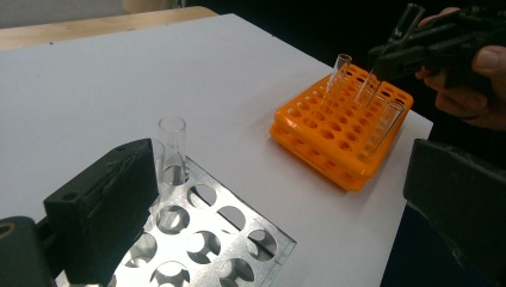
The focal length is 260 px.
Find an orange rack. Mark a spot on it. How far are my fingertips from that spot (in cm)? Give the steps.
Where the fingertips would meet: pixel (276, 158), depth ≈ 11.2 cm
Orange rack: pixel (324, 128), depth ≈ 29.3 cm
Forward = object depth - fingertip depth = 29.3 - 11.2 = 18.1 cm
Right of the fingertips ≈ 7.1 cm
Down from the fingertips ≈ -2.3 cm
Distance = √(forward² + right² + down²) = √(18.1² + 7.1² + (-2.3)²) = 19.6 cm
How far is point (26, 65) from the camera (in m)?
0.317
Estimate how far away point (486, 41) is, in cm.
21.0
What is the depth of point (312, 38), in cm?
113.9
